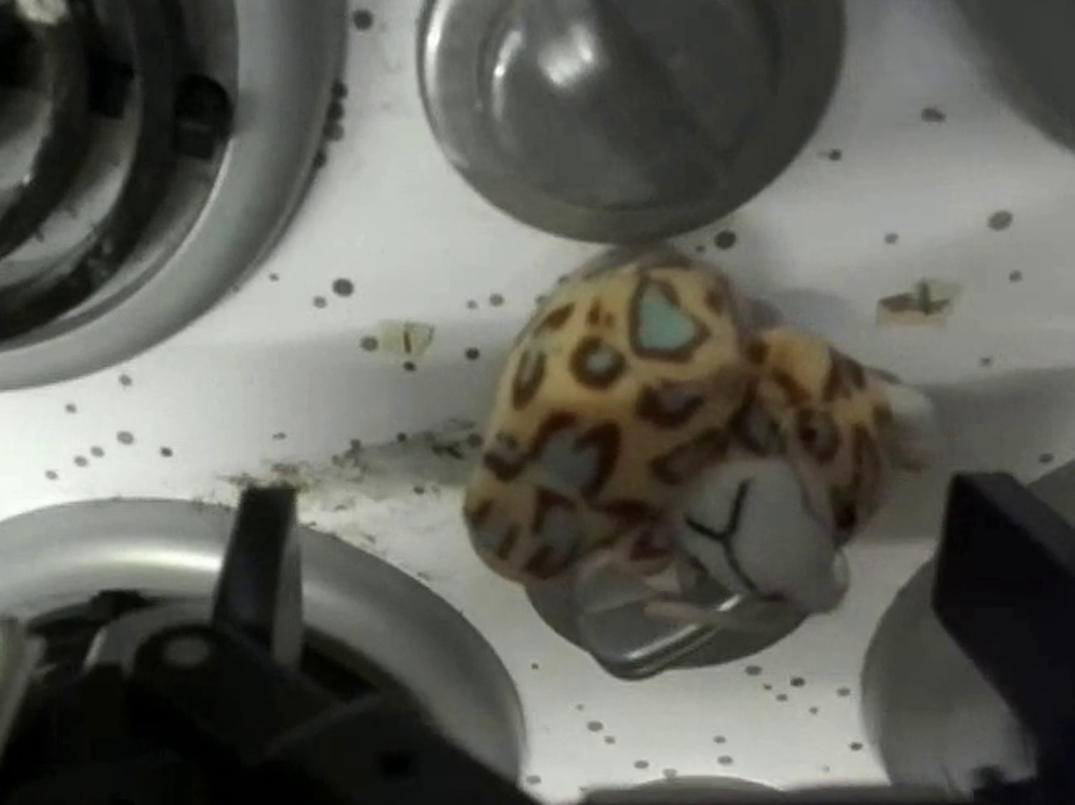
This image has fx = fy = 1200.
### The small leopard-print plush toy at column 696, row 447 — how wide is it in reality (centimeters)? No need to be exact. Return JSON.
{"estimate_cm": 5}

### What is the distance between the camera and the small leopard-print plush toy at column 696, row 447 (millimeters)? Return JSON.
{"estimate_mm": 162}

